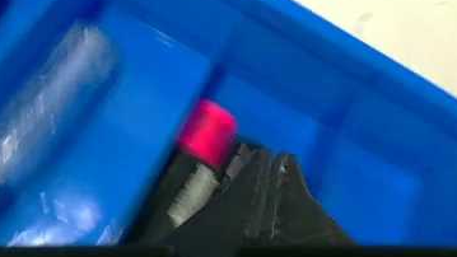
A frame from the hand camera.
Question: how far ahead of the gripper tips is the blue bin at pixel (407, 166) along its axis
A: 0.107 m B: 0.245 m C: 0.162 m
Answer: A

Question: Where does the blue bin sit laterally compared with the fingertips?
A: left by 0.085 m B: right by 0.085 m
Answer: B

